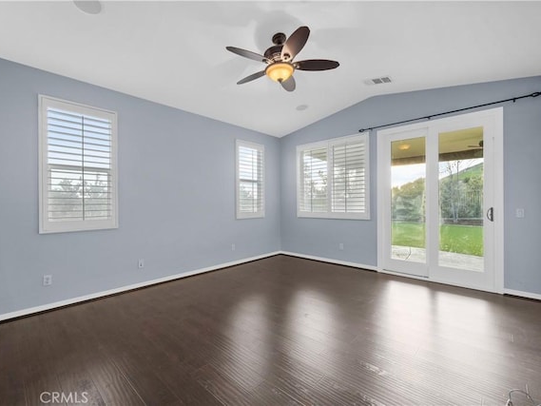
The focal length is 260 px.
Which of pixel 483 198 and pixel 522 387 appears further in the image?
pixel 483 198

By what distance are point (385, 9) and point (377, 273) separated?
3786 millimetres

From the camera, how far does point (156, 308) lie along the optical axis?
3.05 m

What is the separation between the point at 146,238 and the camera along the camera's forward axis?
12.6 feet

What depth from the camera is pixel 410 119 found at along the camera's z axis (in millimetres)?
4322

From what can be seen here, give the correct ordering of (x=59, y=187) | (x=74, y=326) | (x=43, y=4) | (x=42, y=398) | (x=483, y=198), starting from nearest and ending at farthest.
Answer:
1. (x=42, y=398)
2. (x=43, y=4)
3. (x=74, y=326)
4. (x=59, y=187)
5. (x=483, y=198)

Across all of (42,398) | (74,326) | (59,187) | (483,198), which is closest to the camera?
(42,398)

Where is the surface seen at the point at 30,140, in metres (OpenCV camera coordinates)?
(-2.75, -0.72, 2.82)

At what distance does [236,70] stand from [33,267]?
341 cm

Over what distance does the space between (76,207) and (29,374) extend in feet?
6.29

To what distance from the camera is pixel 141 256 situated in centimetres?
376

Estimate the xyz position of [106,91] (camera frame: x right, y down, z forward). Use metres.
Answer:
(-2.27, -1.53, 3.44)

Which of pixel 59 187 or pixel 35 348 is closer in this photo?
pixel 35 348

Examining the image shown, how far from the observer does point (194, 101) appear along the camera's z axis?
4078 mm

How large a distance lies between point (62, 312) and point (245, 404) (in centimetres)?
260

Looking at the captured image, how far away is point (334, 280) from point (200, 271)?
7.57 feet

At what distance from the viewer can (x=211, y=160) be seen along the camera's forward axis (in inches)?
188

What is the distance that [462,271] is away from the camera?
12.7 feet

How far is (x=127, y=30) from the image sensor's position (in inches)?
98.1

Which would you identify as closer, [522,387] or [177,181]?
[522,387]

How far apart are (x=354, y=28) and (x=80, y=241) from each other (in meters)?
4.05

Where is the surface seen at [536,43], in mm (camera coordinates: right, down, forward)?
(2678, -1612, 2715)

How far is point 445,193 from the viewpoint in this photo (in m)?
4.01
